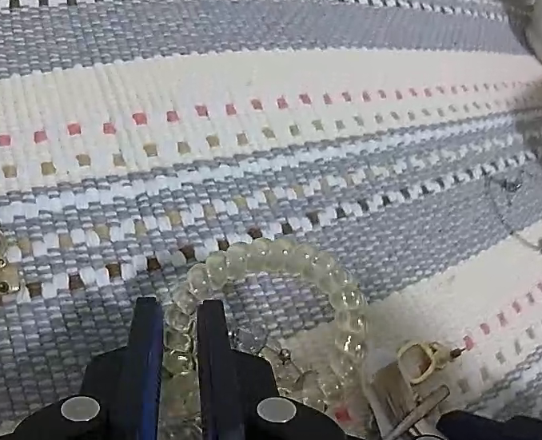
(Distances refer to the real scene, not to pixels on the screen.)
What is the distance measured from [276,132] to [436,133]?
0.315 ft

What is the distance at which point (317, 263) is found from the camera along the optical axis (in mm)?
136

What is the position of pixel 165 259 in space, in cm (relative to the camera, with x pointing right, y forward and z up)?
(-3.4, 15.6, -1.3)

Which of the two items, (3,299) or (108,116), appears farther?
(108,116)

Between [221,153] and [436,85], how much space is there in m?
0.154

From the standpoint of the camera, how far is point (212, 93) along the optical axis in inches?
7.76

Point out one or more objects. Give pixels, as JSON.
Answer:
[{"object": "clear bead bracelet", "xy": [303, 269]}]

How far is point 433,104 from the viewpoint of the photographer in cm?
25.9

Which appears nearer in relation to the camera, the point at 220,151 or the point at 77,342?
the point at 77,342

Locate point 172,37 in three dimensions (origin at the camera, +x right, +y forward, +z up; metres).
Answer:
(-0.042, 0.203, 0.080)

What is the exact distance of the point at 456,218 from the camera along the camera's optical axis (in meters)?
0.216

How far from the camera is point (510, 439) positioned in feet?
0.428

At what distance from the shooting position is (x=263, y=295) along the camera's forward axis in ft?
0.529

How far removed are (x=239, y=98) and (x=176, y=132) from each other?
35mm

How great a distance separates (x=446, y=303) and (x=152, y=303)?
0.123m

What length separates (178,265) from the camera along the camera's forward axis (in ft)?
0.513

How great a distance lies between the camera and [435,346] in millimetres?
173
